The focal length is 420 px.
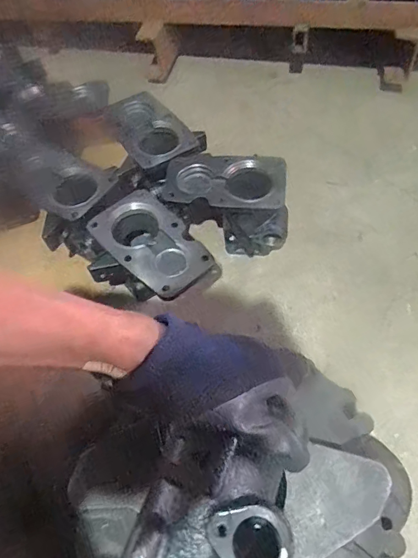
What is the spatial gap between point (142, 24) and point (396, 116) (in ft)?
1.922

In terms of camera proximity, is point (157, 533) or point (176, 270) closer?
point (157, 533)

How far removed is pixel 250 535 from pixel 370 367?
0.411 meters

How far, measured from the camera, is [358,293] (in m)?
0.682

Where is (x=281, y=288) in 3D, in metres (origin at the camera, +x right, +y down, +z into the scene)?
(0.119, 0.016, 0.688)

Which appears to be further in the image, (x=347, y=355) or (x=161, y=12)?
(x=161, y=12)

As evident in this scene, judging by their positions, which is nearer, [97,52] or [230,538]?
[230,538]

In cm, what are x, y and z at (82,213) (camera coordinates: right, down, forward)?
(-19.3, -10.0, 64.4)

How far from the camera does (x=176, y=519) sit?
0.935 feet

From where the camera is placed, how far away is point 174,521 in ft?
0.933

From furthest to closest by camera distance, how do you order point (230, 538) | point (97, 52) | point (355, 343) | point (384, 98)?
point (97, 52)
point (384, 98)
point (355, 343)
point (230, 538)

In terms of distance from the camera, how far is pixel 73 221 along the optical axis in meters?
0.647

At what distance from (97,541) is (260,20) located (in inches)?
37.12

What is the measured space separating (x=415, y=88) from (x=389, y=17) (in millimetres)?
157

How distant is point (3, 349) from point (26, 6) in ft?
3.344

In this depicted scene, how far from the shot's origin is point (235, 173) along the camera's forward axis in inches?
26.07

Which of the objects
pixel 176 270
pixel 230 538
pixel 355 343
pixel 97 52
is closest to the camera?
pixel 230 538

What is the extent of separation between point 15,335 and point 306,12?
87.5 cm

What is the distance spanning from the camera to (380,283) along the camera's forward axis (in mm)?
686

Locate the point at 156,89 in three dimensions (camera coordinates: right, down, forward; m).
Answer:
(-0.120, -0.434, 0.963)

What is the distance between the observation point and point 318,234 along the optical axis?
2.424 feet

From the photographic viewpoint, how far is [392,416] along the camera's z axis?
581mm

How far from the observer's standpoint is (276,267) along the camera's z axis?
0.704 meters
